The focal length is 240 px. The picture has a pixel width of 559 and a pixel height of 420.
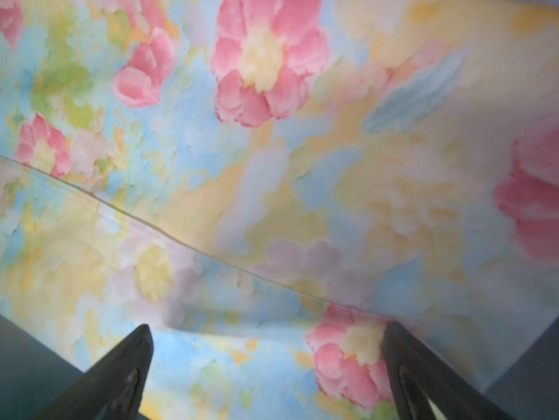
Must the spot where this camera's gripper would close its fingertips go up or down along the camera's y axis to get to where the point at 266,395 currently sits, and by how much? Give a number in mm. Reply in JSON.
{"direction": "down", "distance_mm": 32}

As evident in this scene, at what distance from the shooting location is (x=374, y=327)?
105 millimetres

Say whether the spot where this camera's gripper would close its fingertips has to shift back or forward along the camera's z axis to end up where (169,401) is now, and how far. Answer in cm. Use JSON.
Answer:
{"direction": "forward", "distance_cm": 2.1}

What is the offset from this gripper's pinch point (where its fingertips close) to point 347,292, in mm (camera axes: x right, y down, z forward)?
(37, -16, 10)

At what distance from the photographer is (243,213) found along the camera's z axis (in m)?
0.107

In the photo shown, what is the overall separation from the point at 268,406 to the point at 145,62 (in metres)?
0.164

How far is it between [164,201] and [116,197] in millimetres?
31

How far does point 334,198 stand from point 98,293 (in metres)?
0.133

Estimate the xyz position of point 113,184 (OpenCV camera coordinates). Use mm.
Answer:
(-90, -13, 119)

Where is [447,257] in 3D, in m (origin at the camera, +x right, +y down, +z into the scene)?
(0.062, 0.016, 0.094)

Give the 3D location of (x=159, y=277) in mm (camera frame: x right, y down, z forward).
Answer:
(-62, 32, 116)

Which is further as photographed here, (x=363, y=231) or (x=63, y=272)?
(x=63, y=272)

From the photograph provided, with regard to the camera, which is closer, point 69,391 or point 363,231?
point 69,391

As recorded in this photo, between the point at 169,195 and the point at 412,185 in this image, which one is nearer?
the point at 412,185

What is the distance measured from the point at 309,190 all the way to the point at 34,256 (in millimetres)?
169

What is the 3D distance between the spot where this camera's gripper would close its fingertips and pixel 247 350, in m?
0.025

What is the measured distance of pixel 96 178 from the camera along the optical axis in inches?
4.77

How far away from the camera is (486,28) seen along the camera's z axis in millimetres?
80

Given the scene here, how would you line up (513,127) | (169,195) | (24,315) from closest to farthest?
1. (513,127)
2. (169,195)
3. (24,315)

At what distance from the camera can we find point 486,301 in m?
0.093

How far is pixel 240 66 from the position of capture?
0.325 feet

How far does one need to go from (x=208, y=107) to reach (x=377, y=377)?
0.131m

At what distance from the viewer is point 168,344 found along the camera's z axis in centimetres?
11.8

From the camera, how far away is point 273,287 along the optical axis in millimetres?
111

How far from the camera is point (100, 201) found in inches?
4.78

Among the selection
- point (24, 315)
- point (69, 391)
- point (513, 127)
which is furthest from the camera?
point (24, 315)

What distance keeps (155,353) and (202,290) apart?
42 mm
